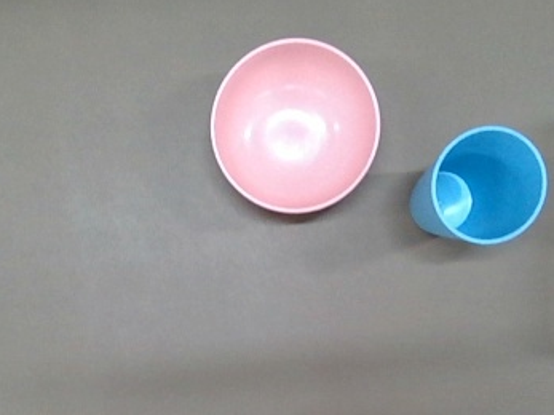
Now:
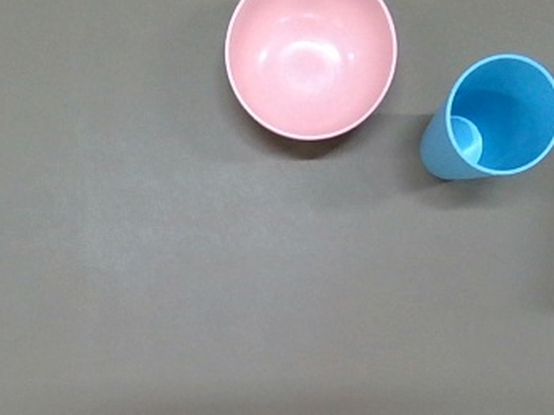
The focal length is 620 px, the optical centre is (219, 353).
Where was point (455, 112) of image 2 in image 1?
[444, 170]
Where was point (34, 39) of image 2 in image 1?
[24, 123]
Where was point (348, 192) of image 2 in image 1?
[341, 253]
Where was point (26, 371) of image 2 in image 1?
out of view
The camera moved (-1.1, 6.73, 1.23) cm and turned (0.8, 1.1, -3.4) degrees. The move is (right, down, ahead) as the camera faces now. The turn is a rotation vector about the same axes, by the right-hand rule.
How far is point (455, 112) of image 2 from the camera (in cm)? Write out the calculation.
Match in image 1: (444, 170)
Lens distortion: small
With the camera's turn undone = (444, 170) rotated by (-0.8, -1.1, 3.4) degrees = (440, 194)
Shift in y = 194 - 112 = 82 px
Pixels from centre = 194 - 353 = -159 px
Depth = (focal length · move down - pixels from centre · move ahead) / shift = (620 · 6.73 - (-159) · 1.23) / 82 = (4172.6 - (-195.57)) / 82 = 4368.17 / 82 = 53.3 cm
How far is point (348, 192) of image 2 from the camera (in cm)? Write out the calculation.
Match in image 1: (341, 253)
Lens distortion: small
With the camera's turn undone = (341, 253) rotated by (-0.8, -1.1, 3.4) degrees = (334, 269)
Shift in y = 269 - 192 = 77 px
Pixels from centre = 269 - 353 = -84 px
Depth = (focal length · move down - pixels from centre · move ahead) / shift = (620 · 6.73 - (-84) · 1.23) / 77 = (4172.6 - (-103.32)) / 77 = 4275.92 / 77 = 55.5 cm
